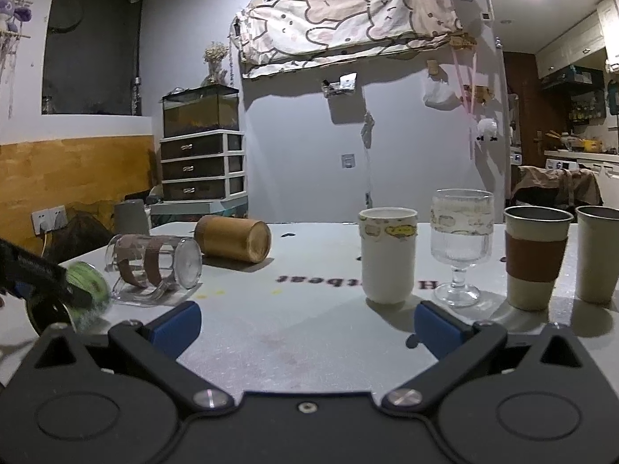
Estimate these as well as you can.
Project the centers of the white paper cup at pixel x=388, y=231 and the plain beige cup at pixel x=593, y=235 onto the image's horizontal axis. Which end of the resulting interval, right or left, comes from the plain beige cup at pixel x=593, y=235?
right
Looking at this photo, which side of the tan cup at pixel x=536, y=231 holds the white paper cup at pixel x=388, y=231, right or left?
left
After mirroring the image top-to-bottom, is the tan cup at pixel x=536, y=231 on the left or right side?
right
